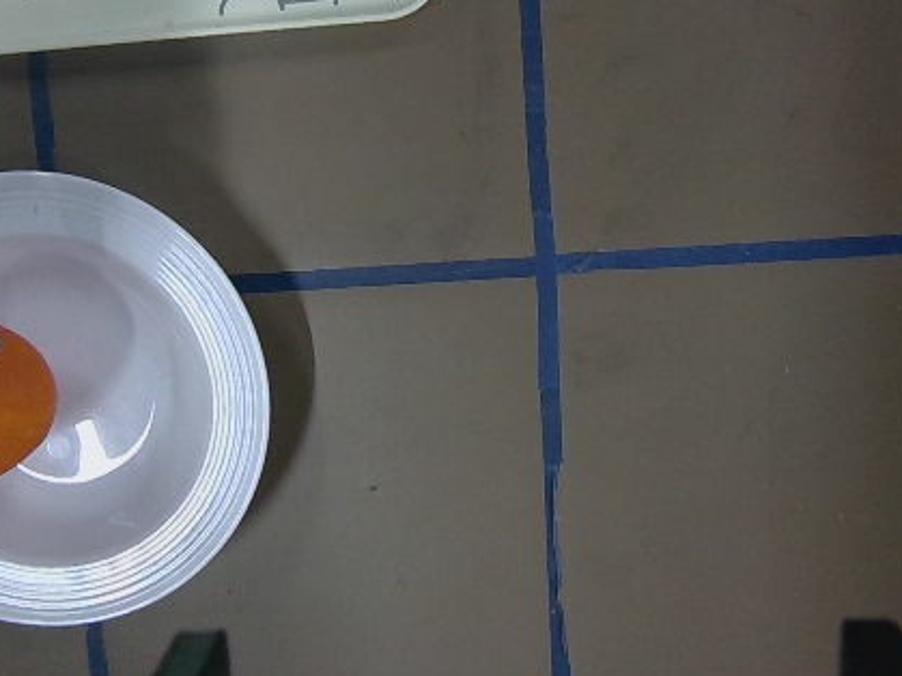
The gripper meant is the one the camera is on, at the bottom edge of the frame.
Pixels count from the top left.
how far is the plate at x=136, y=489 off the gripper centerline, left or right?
From here, 0.175 metres to the left.
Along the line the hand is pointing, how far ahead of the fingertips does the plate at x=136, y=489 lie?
Around 0.342 metres forward.
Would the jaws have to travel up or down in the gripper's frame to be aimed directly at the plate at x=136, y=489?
It's down.
